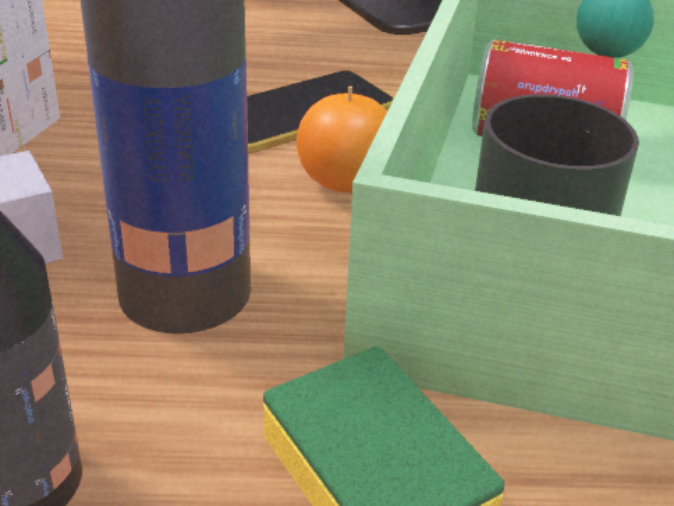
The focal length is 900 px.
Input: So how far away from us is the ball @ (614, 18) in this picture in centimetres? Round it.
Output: Maybe 63 cm.
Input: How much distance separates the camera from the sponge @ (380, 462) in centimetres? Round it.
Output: Maybe 40 cm.
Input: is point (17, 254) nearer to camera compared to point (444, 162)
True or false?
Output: true
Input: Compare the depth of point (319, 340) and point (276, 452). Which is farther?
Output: Point (319, 340) lies farther out.
